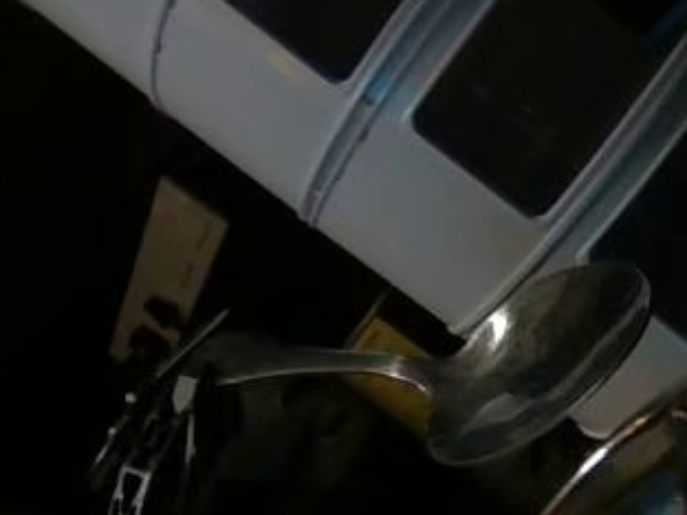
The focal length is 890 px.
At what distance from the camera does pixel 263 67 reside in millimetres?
415

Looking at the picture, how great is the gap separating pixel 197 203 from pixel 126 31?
50.8cm

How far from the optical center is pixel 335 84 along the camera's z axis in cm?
40.6

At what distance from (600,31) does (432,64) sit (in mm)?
206

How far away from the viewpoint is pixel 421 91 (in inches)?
15.52

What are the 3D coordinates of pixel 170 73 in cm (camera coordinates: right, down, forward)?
(-8.4, -9.0, 45.0)

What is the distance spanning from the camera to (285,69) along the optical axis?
1.347 feet

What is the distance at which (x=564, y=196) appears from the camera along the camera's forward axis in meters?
0.39

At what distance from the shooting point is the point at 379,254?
46.5 cm

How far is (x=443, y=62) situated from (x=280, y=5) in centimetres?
8.3

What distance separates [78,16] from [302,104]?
0.13 meters

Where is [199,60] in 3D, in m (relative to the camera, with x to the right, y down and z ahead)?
(-0.067, -0.093, 0.431)

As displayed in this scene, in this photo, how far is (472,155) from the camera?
0.40 meters

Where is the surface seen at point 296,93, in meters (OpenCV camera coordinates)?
(-0.021, -0.075, 0.416)

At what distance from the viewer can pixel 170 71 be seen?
1.470ft

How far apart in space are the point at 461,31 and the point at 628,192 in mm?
101

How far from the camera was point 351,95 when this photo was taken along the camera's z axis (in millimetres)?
405

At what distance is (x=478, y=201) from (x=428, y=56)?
6.7cm
